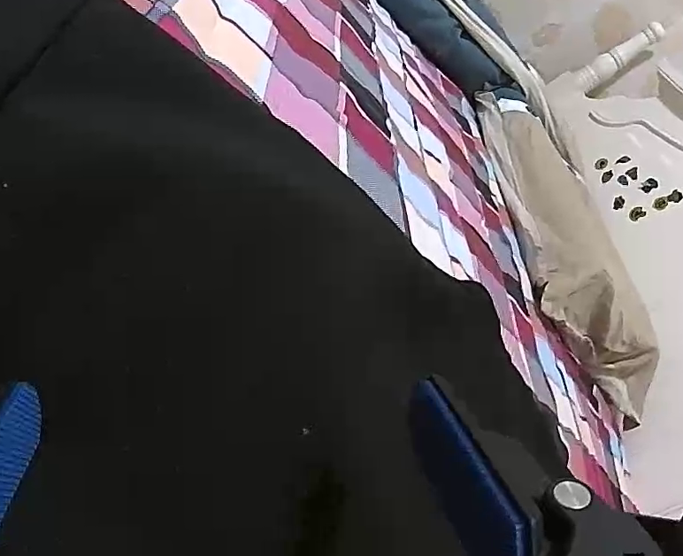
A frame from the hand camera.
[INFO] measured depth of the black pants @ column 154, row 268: 12.6 cm
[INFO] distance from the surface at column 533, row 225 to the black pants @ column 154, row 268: 64.6 cm
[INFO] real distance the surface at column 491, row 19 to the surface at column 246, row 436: 99.2 cm
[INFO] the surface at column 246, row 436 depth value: 13.3 cm
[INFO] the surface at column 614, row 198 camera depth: 110.1 cm
